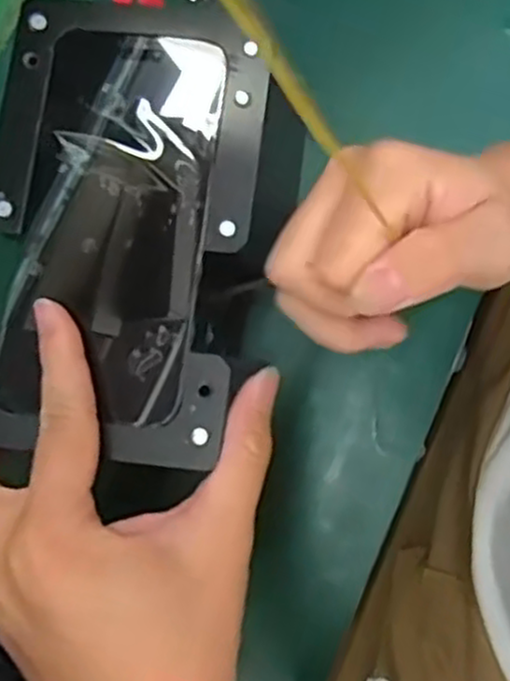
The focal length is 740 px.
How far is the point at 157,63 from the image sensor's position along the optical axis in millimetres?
311

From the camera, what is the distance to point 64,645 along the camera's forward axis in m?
0.28

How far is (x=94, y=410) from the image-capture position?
0.981 feet

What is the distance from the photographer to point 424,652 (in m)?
0.55

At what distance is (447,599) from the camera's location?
532mm

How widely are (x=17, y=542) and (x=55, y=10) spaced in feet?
0.70

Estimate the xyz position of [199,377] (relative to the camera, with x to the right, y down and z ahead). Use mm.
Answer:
(-20, 13, 301)

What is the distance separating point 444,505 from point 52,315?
0.35 meters

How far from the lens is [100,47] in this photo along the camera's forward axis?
0.32m

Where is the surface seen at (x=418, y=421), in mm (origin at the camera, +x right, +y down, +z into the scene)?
(87, 41, 390)

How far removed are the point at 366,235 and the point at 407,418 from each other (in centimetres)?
16.8

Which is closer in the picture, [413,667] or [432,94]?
[432,94]

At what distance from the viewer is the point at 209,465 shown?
0.977 ft

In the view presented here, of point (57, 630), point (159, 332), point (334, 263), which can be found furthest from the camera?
point (159, 332)

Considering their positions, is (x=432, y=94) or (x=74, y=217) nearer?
(x=74, y=217)

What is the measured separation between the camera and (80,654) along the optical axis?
276 millimetres

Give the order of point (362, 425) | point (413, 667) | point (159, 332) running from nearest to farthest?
point (159, 332) → point (362, 425) → point (413, 667)

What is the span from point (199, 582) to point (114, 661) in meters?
0.04

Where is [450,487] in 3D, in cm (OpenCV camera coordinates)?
(14.6, 10.6, 54.9)

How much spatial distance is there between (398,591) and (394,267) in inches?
14.38

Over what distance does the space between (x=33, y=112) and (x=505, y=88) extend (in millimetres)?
246

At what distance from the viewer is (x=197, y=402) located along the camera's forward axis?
30.1cm
